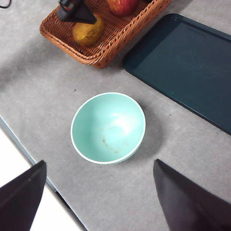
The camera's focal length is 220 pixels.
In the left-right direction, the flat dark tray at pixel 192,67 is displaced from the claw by 17cm right.
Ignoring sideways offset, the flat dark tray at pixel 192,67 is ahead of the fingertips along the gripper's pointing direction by 29cm.
